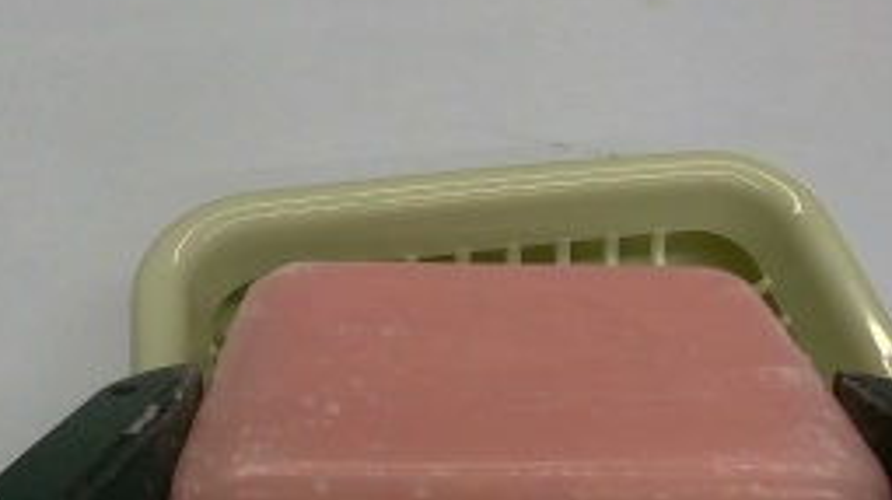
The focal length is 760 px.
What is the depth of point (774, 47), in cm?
21.4
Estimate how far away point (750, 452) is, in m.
0.071
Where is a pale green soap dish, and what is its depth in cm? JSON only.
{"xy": [690, 208], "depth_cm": 14.3}
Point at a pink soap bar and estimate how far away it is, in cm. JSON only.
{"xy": [522, 456], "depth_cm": 7.0}
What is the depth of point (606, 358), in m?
0.082
